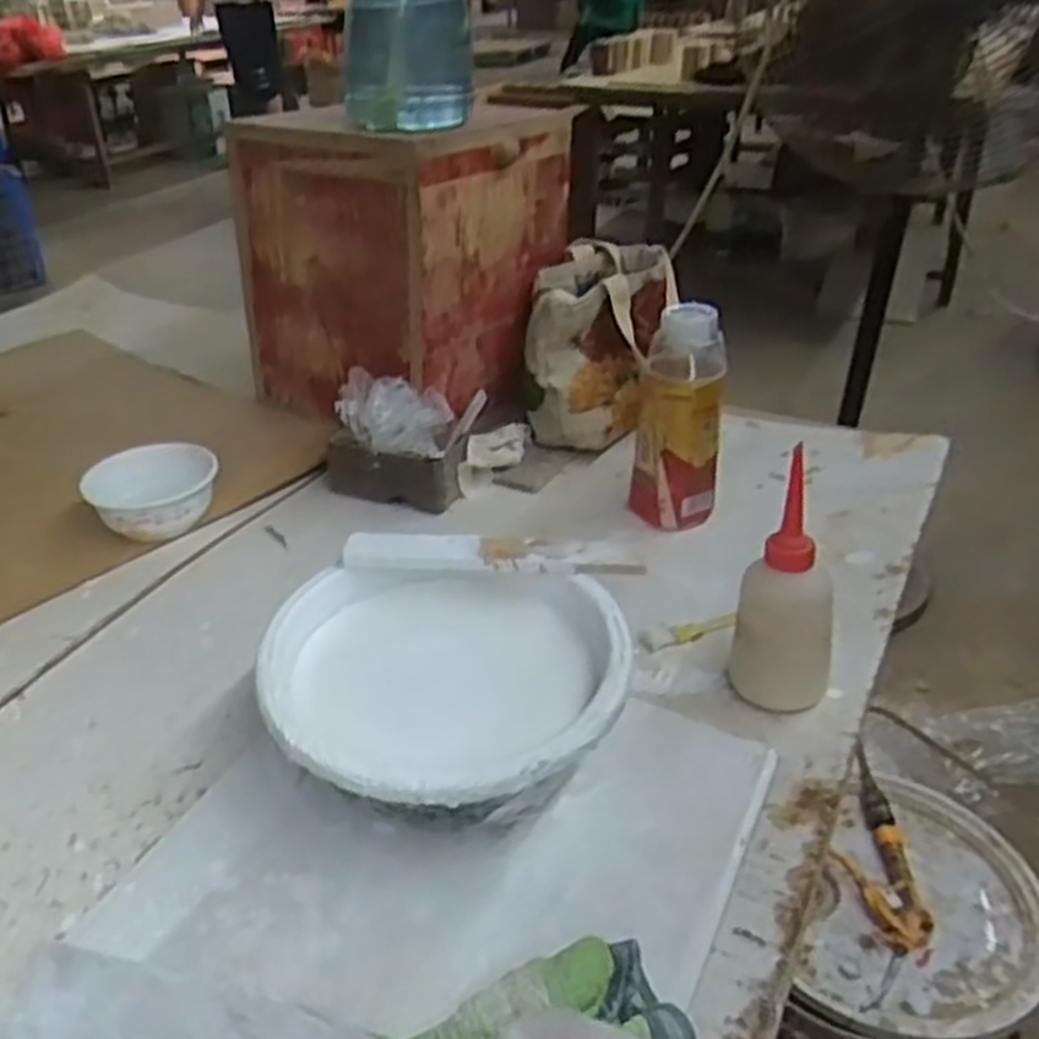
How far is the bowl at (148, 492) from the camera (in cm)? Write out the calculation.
Edge pixels: (78, 492), (213, 492)
True span ≈ 12.2 cm
Apparent span = 213 − 78 = 135 px
Focal length ≈ 910 px
Distance = focal length × true span / apparent span = 910 × 12.2 / 135 = 82.2 cm
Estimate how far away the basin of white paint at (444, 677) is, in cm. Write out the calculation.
Edge pixels: (254, 684), (627, 698)
True span ≈ 23.0 cm
Apparent span = √((627 − 254)² + (698 − 684)²) = 373 px
Distance = focal length × true span / apparent span = 910 × 23.0 / 373 = 56.1 cm
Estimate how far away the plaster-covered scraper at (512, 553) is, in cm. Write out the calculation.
Edge pixels: (342, 551), (634, 557)
True span ≈ 19.7 cm
Apparent span = √((634 − 342)² + (557 − 551)²) = 292 px
Distance = focal length × true span / apparent span = 910 × 19.7 / 292 = 61.4 cm
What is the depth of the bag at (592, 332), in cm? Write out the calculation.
Edge pixels: (597, 240), (597, 452)
True span ≈ 22.4 cm
Apparent span = 452 − 240 = 212 px
Distance = focal length × true span / apparent span = 910 × 22.4 / 212 = 96.2 cm
